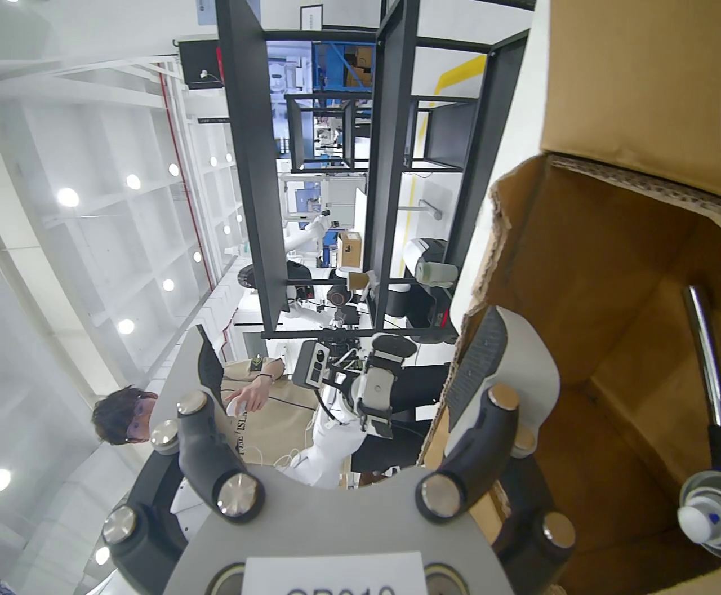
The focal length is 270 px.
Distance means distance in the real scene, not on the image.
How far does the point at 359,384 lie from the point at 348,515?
0.350 m

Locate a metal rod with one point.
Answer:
(699, 338)

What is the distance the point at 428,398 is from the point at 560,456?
2.401 feet

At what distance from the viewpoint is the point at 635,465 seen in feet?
0.714

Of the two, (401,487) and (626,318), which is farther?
(626,318)

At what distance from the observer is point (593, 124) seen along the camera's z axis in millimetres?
116

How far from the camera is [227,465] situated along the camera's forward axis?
2.48 inches

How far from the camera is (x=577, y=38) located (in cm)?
11.0

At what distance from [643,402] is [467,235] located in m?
0.810

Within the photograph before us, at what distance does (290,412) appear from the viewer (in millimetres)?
876

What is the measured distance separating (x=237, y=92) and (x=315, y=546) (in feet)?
2.193

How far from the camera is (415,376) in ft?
3.113

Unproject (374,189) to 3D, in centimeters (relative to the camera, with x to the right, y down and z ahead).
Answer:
(6.9, -33.7, 86.5)

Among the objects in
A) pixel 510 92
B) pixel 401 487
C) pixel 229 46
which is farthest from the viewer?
pixel 510 92

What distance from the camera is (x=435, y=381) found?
945mm

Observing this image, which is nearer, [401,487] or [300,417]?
[401,487]

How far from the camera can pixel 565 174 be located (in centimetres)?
15.6

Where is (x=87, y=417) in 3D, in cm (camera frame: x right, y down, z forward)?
(-337.1, 153.9, 326.9)
